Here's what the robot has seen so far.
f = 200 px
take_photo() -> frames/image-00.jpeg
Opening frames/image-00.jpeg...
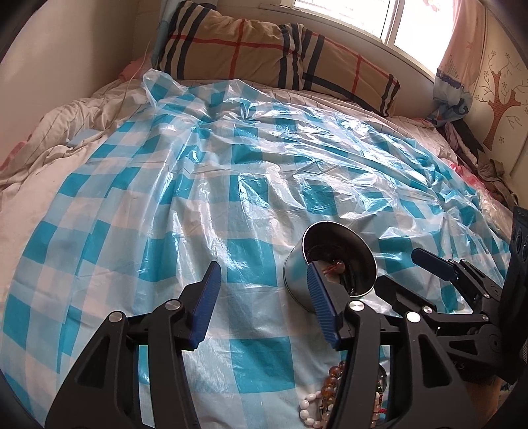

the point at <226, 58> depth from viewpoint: 0.619 m
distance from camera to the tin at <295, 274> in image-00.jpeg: 0.196 m
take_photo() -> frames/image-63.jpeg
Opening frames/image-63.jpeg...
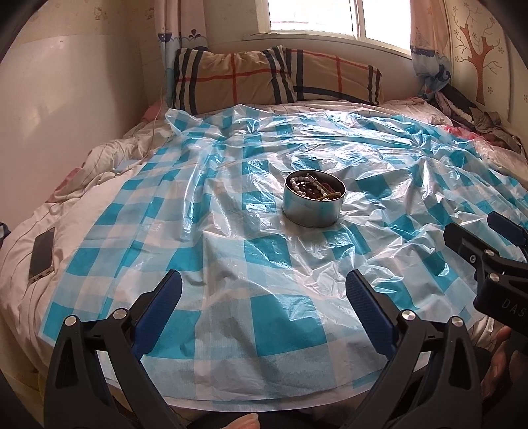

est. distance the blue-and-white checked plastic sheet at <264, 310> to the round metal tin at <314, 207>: 0.163 m
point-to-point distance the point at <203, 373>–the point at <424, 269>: 0.263 m
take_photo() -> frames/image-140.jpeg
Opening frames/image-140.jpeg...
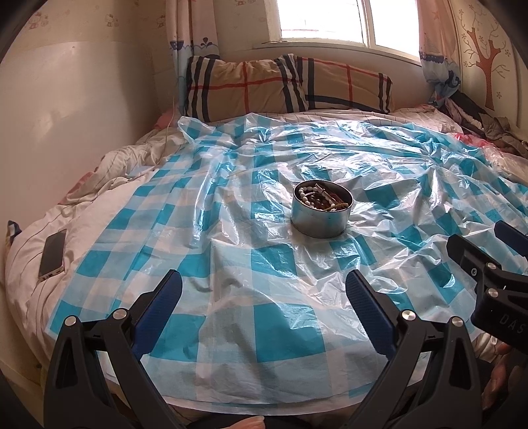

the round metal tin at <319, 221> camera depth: 0.281 m
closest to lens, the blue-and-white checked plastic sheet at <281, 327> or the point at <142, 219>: the blue-and-white checked plastic sheet at <281, 327>
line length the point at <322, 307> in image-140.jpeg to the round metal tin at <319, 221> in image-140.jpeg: 0.130 m
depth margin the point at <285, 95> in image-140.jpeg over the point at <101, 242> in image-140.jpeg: 0.614 m
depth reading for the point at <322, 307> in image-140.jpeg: 0.184 m
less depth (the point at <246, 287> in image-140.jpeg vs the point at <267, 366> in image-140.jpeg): the point at <267, 366> in image-140.jpeg
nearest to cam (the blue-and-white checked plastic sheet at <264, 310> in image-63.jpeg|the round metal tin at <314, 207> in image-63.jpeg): the blue-and-white checked plastic sheet
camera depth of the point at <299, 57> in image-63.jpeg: 0.834 m
